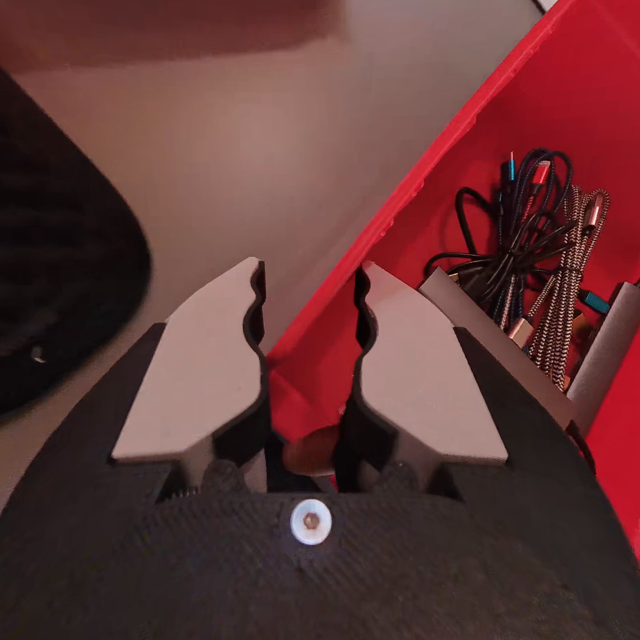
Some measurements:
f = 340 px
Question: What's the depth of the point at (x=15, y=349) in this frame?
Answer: 13.5 centimetres

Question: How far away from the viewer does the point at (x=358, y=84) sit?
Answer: 22.0 centimetres

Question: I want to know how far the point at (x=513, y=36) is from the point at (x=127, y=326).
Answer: 37.3 centimetres

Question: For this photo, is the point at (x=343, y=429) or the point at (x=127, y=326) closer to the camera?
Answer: the point at (x=343, y=429)

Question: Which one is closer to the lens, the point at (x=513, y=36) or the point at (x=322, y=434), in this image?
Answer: the point at (x=322, y=434)

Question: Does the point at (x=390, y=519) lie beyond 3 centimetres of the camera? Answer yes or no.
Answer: yes

